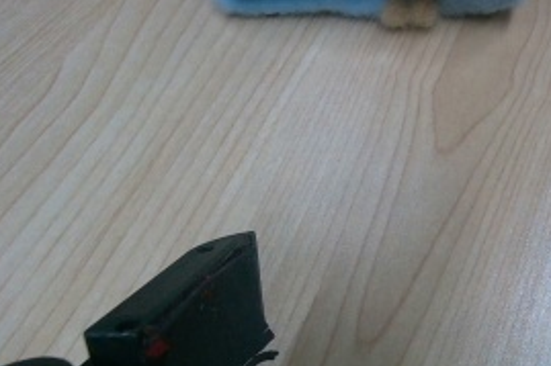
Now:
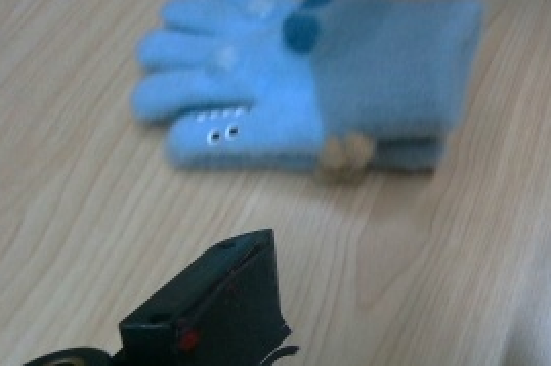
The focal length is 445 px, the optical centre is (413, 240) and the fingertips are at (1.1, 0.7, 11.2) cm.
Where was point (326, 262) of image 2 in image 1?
[398, 108]
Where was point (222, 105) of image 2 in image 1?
out of view
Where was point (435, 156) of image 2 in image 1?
out of view
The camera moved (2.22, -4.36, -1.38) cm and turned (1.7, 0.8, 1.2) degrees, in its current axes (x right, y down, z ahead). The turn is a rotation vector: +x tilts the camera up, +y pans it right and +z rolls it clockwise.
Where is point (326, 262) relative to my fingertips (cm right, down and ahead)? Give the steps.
In image 1: (398, 108)
Lens distortion: small
With the camera's turn undone = (398, 108) rotated by (-1.7, -0.8, -1.2) degrees = (389, 123)
Shift in y = 123 − 262 = -139 px
Pixels from centre = 123 − 240 = -117 px
Depth = (focal length × move down − pixels from centre × move ahead) / shift = (445 × (-4.36) − (-117) × (-1.38)) / (-139) = (-1940.2 − 161.46) / (-139) = -2101.66 / (-139) = 15.1 cm
Right of the camera = (x − centre x) × depth / focal length = (326 − 413) × 15.1 / 445 = -3.0 cm
Down from the camera = (y − centre y) × depth / focal length = (262 − 240) × 15.1 / 445 = 0.7 cm
From the fingertips = (right, down, depth) − fingertips = (-3.0, 0.7, 15.1) − (1.1, 0.7, 11.2) = (-4.1, 0.0, 3.9) cm
Between the fingers? no
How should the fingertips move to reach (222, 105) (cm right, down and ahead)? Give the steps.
In image 1: out of view, so can't triangulate
Depth ≈ 16.2 cm
Right of the camera = (x − centre x) × depth / focal length = (222 − 413) × 16.2 / 445 = -7.0 cm
Down from the camera = (y − centre y) × depth / focal length = (105 − 240) × 16.2 / 445 = -4.9 cm
From the fingertips = (right, down, depth) − fingertips = (-7.0, -4.9, 16.2) − (1.1, 0.7, 11.2) = (-8.1, -5.6, 5.0) cm
Between the fingers? no
